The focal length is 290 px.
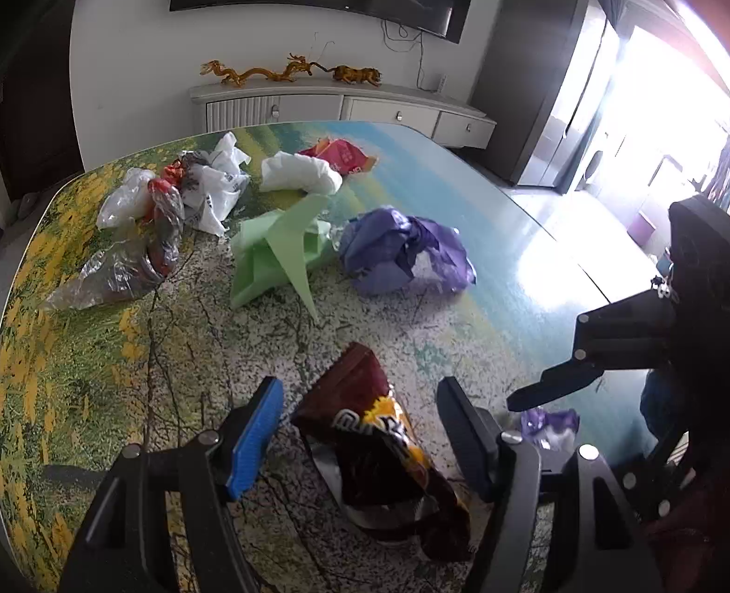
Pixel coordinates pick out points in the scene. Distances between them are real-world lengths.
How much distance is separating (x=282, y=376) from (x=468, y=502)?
0.109m

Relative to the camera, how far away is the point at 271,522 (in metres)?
0.084

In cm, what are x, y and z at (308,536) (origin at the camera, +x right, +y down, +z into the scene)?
(-2.3, 9.7, 8.3)

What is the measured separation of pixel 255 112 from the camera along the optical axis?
870 millimetres

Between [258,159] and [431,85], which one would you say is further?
[431,85]

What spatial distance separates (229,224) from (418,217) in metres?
0.135

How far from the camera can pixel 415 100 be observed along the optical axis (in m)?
1.194

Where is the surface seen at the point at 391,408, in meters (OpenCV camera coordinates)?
(0.009, 0.038, 0.092)

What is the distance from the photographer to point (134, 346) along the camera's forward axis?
11.7cm

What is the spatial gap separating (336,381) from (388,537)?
0.214 ft

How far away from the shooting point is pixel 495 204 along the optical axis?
30.3 centimetres

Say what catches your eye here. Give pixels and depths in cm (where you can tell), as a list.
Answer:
- landscape-printed table (63, 364)
- green bag (281, 248): 11.6 cm
- brown chip bag (379, 439): 8.4 cm
- white bag (300, 174): 20.8 cm
- small purple bag (549, 423): 11.6 cm
- red packet (342, 155): 24.7 cm

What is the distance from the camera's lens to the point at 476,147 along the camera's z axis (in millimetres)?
1679

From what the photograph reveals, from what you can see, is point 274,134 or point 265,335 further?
point 274,134

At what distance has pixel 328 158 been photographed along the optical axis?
244 mm

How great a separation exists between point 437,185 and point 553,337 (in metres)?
0.203

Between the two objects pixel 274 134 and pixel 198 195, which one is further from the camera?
pixel 274 134

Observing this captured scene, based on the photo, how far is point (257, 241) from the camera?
13.4 cm
